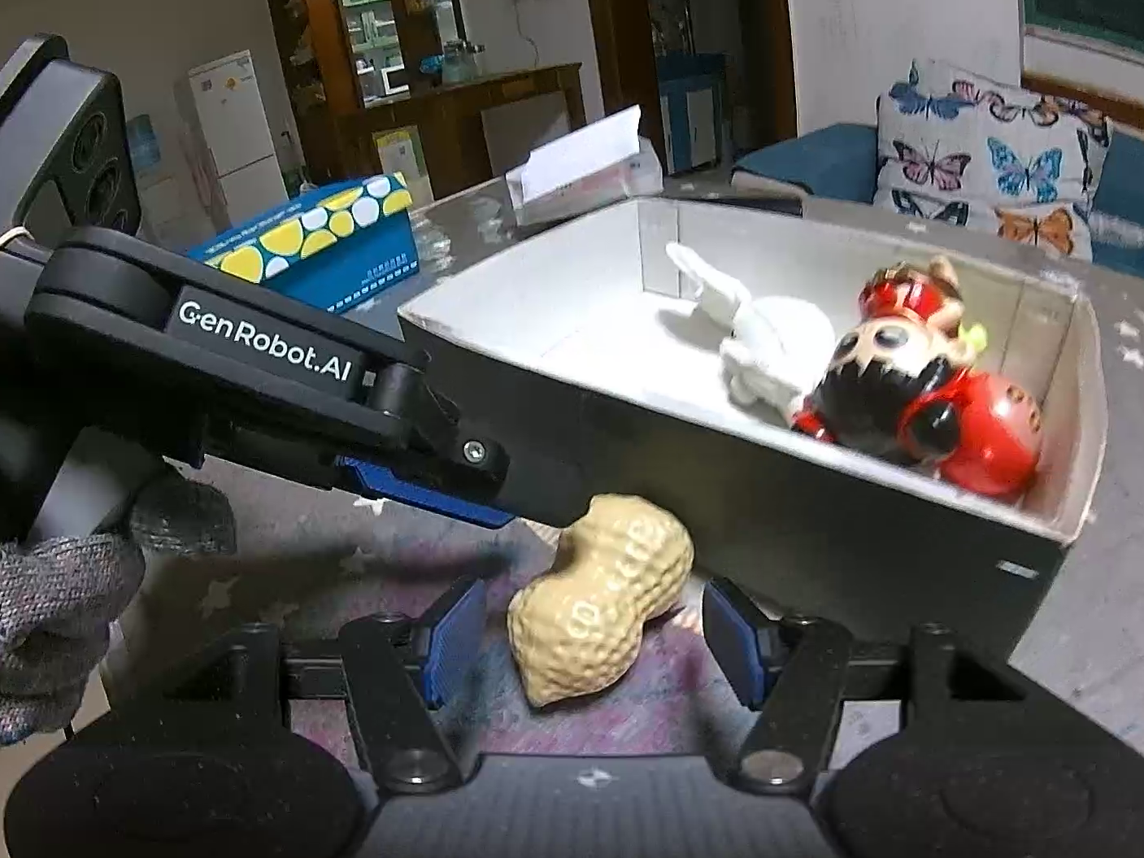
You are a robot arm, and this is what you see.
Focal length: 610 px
Question: What's the minimum gripper opening that fits around the peanut toy located at (623, 564)? A rough figure will do. Say it as you would aloud.
Answer: three centimetres

Question: Which is nearer to the camera, would you say: the white plush rabbit located at (780, 341) or the peanut toy located at (623, 564)?
Answer: the peanut toy

Question: How long is the peanut toy located at (623, 564) in actual size? A rough figure will do. Say it as you would aloud.
Answer: seven centimetres

